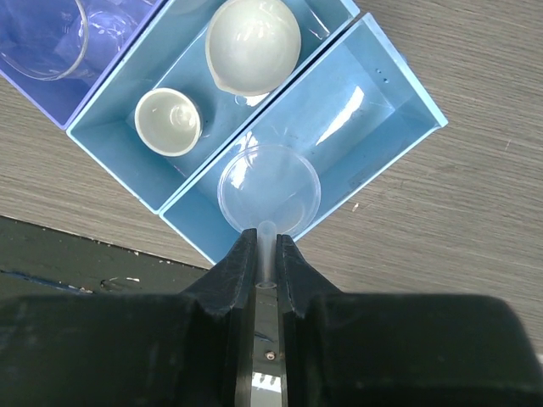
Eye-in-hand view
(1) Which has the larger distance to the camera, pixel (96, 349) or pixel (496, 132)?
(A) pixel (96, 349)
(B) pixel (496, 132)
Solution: (B)
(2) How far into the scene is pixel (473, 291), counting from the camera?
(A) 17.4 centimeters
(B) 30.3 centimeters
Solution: (B)
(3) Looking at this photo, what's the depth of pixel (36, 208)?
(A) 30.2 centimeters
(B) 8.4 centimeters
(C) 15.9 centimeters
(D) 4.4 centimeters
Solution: (A)
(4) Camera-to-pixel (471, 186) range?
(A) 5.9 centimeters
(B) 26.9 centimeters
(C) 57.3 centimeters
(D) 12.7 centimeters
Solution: (B)
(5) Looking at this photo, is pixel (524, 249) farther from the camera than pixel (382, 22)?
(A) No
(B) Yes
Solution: (B)
